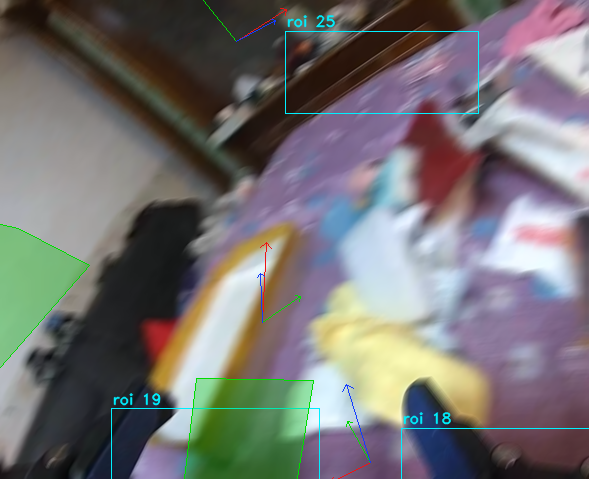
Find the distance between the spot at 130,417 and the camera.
around 0.08m

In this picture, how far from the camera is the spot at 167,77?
around 1.51m

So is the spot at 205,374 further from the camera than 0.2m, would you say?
yes

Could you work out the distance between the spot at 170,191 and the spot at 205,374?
around 1.66m

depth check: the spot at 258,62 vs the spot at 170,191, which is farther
the spot at 170,191

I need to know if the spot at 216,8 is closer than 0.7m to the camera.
no

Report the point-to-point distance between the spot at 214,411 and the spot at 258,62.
around 1.53m

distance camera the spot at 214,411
around 0.24m

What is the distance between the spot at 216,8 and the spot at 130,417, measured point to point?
around 1.68m

